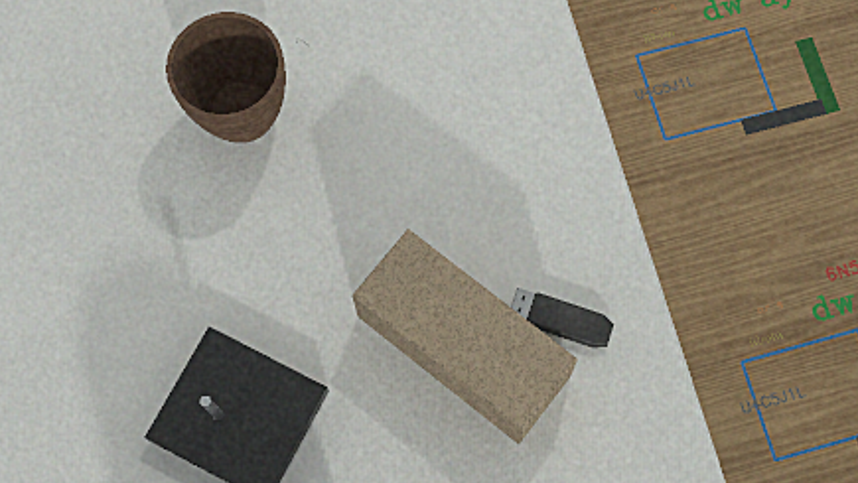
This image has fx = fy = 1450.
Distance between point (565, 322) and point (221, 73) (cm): 20
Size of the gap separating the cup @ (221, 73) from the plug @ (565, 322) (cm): 14
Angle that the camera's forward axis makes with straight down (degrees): 16
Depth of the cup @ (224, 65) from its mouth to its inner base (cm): 6
